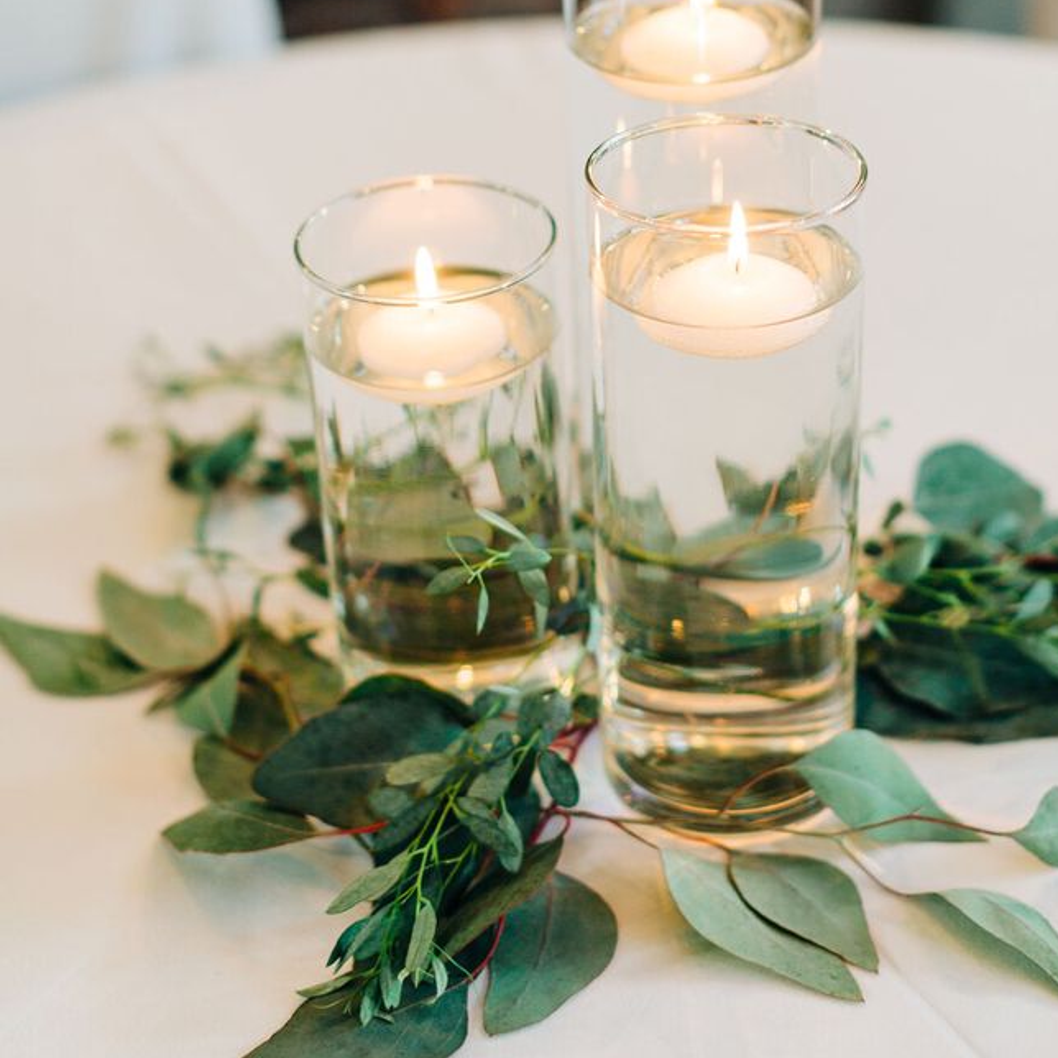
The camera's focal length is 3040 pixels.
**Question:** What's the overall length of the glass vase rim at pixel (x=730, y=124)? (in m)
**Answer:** 0.101

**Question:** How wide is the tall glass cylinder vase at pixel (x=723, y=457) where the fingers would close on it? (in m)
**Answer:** 0.093

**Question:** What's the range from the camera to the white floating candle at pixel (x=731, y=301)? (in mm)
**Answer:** 1079

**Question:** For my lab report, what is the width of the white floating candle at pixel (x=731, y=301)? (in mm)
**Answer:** 63

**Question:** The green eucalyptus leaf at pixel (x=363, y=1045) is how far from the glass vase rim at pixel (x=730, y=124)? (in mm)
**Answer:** 359

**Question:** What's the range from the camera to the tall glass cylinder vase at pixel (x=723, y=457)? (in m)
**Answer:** 1.092

